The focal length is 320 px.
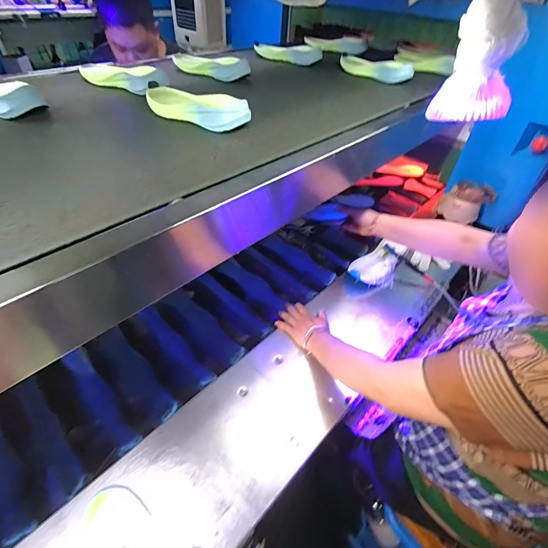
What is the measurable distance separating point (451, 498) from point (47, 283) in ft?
2.349

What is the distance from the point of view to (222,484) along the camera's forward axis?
1.787 ft

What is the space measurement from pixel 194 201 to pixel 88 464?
690 millimetres

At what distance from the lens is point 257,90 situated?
0.809 meters

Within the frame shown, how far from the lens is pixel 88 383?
73.1cm

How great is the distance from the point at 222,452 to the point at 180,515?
0.111 meters

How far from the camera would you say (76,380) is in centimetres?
69.0

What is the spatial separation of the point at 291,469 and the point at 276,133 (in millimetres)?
617

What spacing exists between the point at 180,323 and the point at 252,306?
11.36 inches

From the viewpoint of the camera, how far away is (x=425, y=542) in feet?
2.204

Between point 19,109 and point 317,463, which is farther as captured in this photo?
point 317,463

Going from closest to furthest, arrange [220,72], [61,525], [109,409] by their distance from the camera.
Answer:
[61,525], [109,409], [220,72]

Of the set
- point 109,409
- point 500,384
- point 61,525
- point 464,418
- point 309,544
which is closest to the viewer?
point 500,384

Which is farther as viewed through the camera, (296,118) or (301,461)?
(296,118)

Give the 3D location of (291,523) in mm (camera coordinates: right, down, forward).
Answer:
(57, 834, 1064)

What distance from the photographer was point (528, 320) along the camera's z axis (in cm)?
42.0

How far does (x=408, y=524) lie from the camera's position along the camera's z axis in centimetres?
69.5

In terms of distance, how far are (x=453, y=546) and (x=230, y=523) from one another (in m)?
0.498

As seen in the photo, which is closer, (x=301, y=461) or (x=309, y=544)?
(x=301, y=461)

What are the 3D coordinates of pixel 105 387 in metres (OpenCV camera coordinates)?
(-0.401, 0.270, 0.756)

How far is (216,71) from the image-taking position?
2.808 feet

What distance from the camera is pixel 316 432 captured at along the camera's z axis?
2.032 ft

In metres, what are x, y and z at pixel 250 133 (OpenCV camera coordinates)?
(-0.044, -0.260, 0.590)
